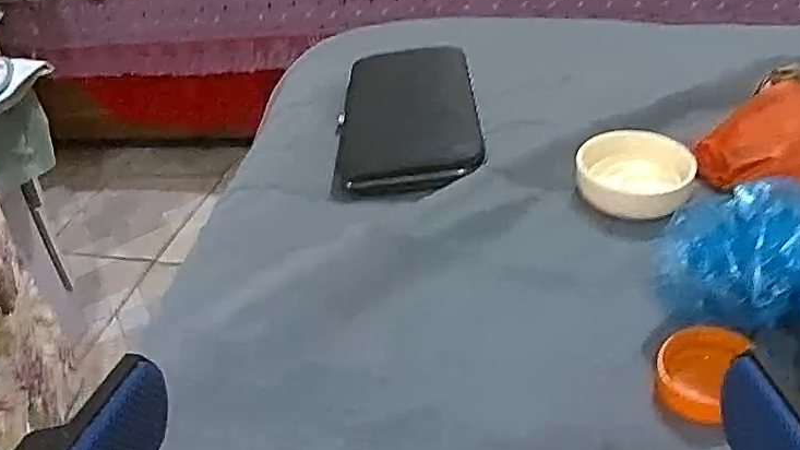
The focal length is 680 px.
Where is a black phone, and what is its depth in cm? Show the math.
Location: (407, 120)
Edge pixels: (336, 131), (478, 112)
Size in the image = sqrt((478 - 336)**2 + (131 - 112)**2) = 143 px
Physical size ~ 8.3 cm
Distance = focal length * physical size / size in the image = 680 * 8.3 / 143 = 39.5 cm
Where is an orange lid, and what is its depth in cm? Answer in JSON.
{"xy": [700, 371], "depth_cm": 22.4}
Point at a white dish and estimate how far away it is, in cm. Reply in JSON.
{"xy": [634, 173], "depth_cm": 33.3}
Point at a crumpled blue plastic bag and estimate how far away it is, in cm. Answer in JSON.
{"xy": [767, 256], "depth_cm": 22.2}
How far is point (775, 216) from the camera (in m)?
0.228
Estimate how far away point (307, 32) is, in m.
1.254
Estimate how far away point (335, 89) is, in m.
0.466
